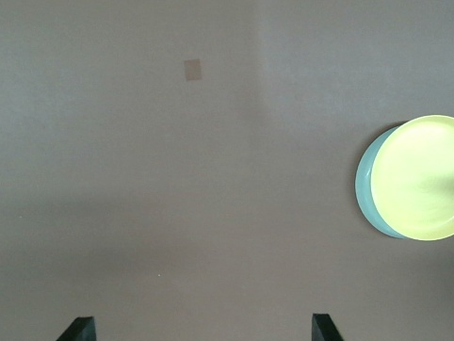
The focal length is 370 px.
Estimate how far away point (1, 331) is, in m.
0.576
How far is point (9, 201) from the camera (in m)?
0.550
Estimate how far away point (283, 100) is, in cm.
54.3
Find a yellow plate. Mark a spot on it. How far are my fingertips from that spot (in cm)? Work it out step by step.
Where the fingertips would meet: pixel (206, 322), depth ≈ 16.4 cm
Yellow plate: pixel (431, 177), depth ≈ 54.4 cm
Forward = object depth − fingertip depth = 54.4 − 16.4 = 38.0 cm
Right of the fingertips ≈ 31.5 cm
Down from the fingertips ≈ -7.2 cm
Straight-line distance = √(forward² + right² + down²) = √(38.0² + 31.5² + (-7.2)²) = 49.9 cm
